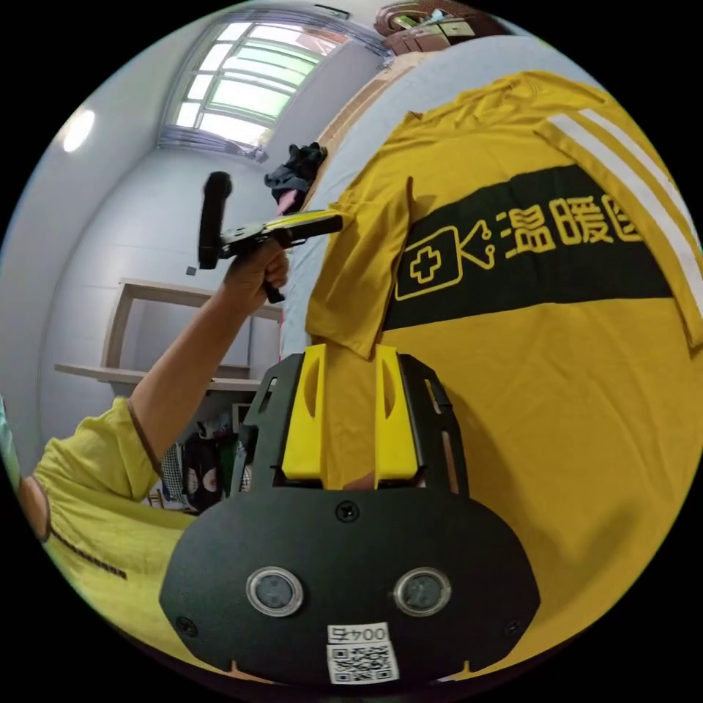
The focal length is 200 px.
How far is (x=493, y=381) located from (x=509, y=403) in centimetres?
2.3

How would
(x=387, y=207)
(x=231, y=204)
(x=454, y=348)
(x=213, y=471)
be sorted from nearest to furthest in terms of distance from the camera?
1. (x=454, y=348)
2. (x=387, y=207)
3. (x=213, y=471)
4. (x=231, y=204)

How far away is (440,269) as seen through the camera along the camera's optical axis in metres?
0.188

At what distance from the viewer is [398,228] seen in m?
0.231

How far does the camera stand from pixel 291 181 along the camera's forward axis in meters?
1.503

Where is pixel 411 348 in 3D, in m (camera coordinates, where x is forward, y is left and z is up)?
(0.211, -0.063, 0.008)

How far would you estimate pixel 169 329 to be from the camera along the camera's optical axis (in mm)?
2146

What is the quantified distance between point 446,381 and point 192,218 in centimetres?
358.5

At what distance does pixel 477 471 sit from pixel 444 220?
0.824 feet

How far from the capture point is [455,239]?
6.82 inches

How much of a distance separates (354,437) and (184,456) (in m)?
2.056

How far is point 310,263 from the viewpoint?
469 millimetres

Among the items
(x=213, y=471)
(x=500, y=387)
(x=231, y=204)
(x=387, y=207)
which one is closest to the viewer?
(x=500, y=387)

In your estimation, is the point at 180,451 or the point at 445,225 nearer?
the point at 445,225

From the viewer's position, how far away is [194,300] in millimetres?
2123

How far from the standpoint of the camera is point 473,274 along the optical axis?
0.521 ft

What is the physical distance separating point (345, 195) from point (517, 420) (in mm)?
461

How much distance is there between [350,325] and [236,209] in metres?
3.458

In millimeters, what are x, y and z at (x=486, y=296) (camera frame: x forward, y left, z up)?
(149, -115, 51)

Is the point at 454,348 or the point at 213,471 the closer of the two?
the point at 454,348

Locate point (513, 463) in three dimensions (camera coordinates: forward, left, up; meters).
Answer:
(0.116, -0.126, -0.083)

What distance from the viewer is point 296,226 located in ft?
0.758

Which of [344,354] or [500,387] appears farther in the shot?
[344,354]
